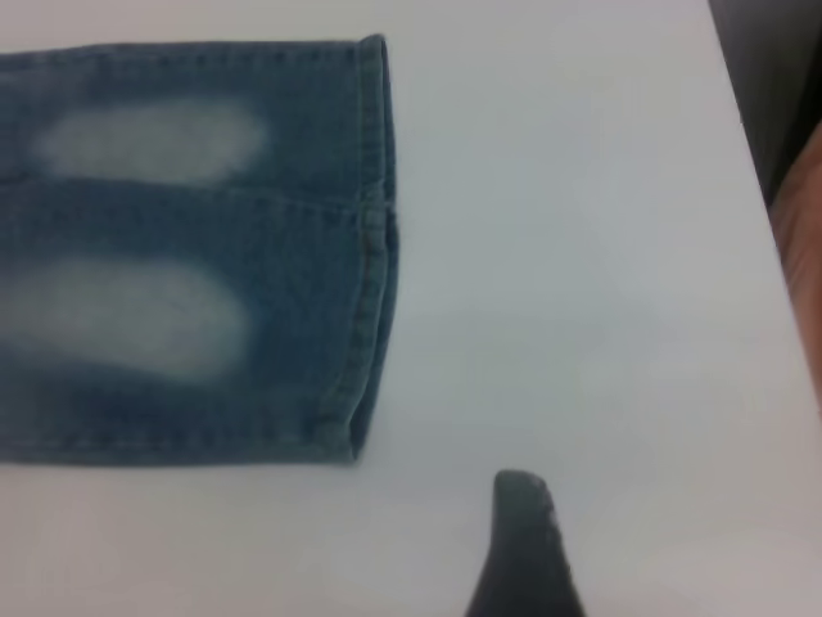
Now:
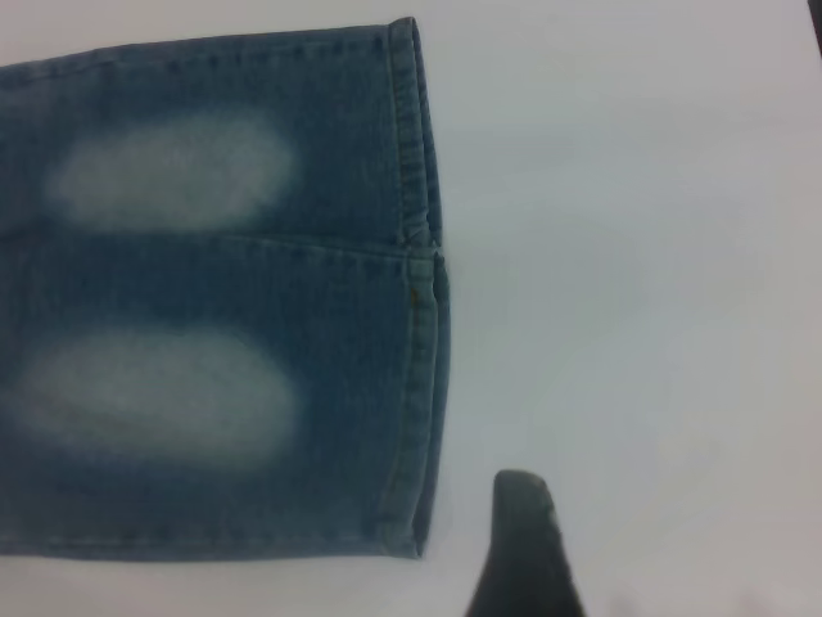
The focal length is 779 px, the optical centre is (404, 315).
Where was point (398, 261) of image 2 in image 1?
[354, 213]
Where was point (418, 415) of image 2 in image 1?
[362, 339]
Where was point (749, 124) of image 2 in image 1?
[666, 127]
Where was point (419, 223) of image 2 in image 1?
[375, 187]
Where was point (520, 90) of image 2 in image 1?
[471, 94]
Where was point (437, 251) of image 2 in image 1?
[390, 206]
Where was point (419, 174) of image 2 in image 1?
[379, 150]
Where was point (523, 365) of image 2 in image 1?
[462, 305]
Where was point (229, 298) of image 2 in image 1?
[194, 235]
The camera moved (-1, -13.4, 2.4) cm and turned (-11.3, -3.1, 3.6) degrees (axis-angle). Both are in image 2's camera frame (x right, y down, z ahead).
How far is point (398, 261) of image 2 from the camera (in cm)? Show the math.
Same point in image 1: (354, 213)
Lens distortion: small
Corrected for the turn = (354, 213) rotated by (11.3, 3.1, -3.6) degrees = (383, 53)
Parallax in y = 53 - 261 = -208 px
Pixels from centre = 53 - 315 = -262 px
Depth = (focal length * move down - pixels from centre * move ahead) / parallax = (779 * (-13.4) - (-262) * 2.4) / (-208) = (-10438.6 - (-628.8)) / (-208) = -9809.8 / (-208) = 47.2 cm
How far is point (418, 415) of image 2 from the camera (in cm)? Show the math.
Same point in image 1: (362, 339)
Lens distortion: small
Corrected for the turn = (362, 339) rotated by (11.3, 3.1, -3.6) degrees = (401, 186)
Parallax in y = 186 - 415 = -229 px
Pixels from centre = 186 - 315 = -129 px
Depth = (focal length * move down - pixels from centre * move ahead) / parallax = (779 * (-13.4) - (-129) * 2.4) / (-229) = (-10438.6 - (-309.6)) / (-229) = -10129 / (-229) = 44.2 cm
